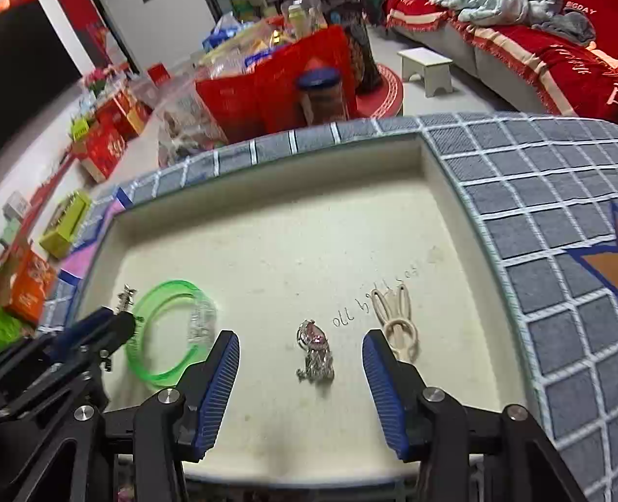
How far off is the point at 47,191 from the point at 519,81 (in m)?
2.474

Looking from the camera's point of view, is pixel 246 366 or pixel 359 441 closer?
pixel 359 441

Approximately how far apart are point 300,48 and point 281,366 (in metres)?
0.616

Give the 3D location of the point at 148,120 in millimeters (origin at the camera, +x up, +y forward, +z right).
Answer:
(1165, 2194, -1397)

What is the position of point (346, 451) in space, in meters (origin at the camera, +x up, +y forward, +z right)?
(-0.099, 0.124, 0.019)

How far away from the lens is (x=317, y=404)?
14.2cm

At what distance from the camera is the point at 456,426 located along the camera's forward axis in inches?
2.37

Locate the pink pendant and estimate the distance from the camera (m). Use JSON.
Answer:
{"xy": [315, 352], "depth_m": 0.152}

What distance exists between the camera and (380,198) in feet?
0.715

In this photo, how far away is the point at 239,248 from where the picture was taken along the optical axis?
223mm

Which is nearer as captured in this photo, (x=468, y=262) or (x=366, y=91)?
(x=468, y=262)

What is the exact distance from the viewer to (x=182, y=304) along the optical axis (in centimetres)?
20.1

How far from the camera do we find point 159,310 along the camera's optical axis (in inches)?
8.00

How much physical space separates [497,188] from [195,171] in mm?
299

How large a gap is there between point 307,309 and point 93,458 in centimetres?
14.4

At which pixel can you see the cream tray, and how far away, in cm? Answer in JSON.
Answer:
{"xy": [288, 242], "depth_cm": 21.4}

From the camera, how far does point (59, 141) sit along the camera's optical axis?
170.1 cm

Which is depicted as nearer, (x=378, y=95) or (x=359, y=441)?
(x=359, y=441)

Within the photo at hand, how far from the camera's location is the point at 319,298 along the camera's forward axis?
181 millimetres
